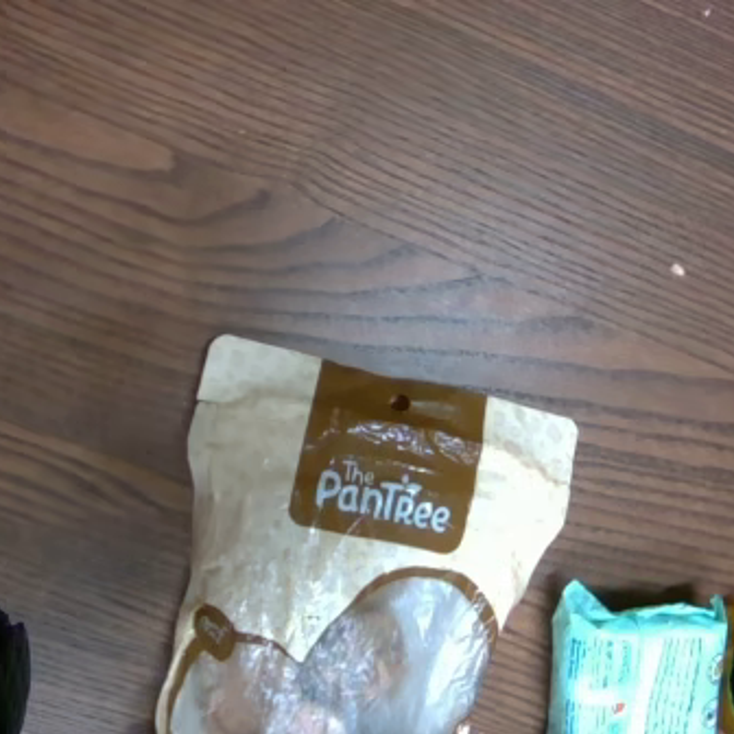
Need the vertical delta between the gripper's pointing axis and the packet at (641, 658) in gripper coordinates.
152 mm down in the wrist view.
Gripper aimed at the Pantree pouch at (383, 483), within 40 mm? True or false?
False.
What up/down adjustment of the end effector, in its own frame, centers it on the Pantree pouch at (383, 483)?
Move the gripper 77 mm down.
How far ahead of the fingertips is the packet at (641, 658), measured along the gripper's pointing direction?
Looks like 142 mm.
